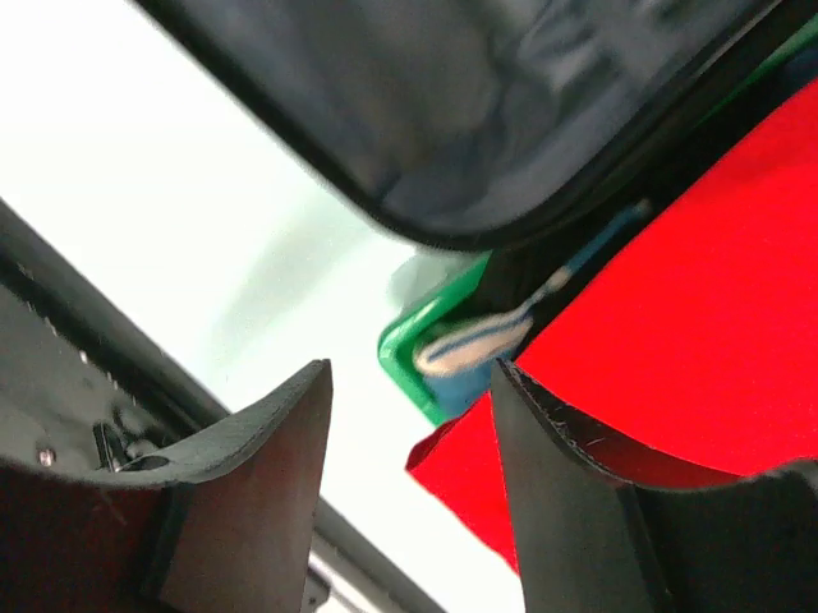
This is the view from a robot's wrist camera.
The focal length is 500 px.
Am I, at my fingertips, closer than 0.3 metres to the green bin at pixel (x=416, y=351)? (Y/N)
Y
